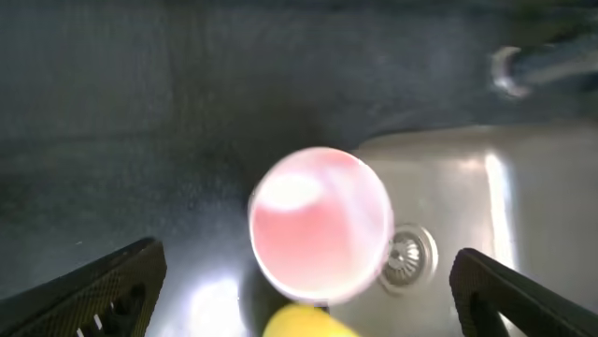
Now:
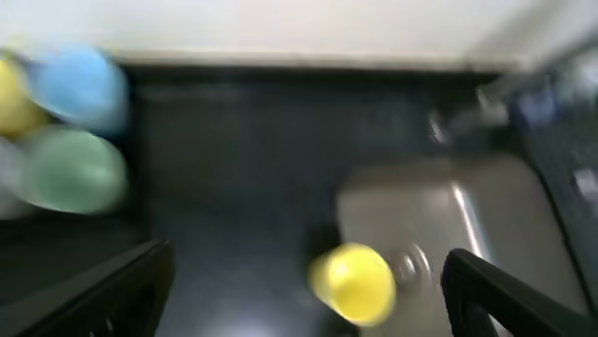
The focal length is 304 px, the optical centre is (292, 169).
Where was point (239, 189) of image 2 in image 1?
[149, 197]
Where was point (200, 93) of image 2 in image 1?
out of view
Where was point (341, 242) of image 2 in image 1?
hidden
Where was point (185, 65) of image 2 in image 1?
out of view
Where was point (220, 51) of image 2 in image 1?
out of view
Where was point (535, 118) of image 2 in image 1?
out of view
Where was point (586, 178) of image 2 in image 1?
out of view
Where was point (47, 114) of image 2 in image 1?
out of view
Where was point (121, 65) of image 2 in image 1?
out of view
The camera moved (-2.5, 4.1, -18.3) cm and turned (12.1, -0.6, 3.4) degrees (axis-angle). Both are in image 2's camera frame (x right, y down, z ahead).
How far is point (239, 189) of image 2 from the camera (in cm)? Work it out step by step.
In image 1: (149, 197)
Lens distortion: small
With the camera's turn undone = (149, 197) rotated by (-12.1, 0.6, -3.4) degrees = (150, 273)
Disparity in x = 150 - 239 = -89 px
Pixels from centre = 150 - 292 = -142 px
Depth = (focal length · move right - pixels from centre · move ahead) / disparity = (304 · (-2.5) - (-142) · (-18.3)) / (-89) = (-760 - 2598.6) / (-89) = -3358.6 / (-89) = 37.7 cm
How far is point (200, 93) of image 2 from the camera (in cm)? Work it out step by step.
In image 1: out of view, so can't triangulate
Estimated depth ≈ 39.3 cm
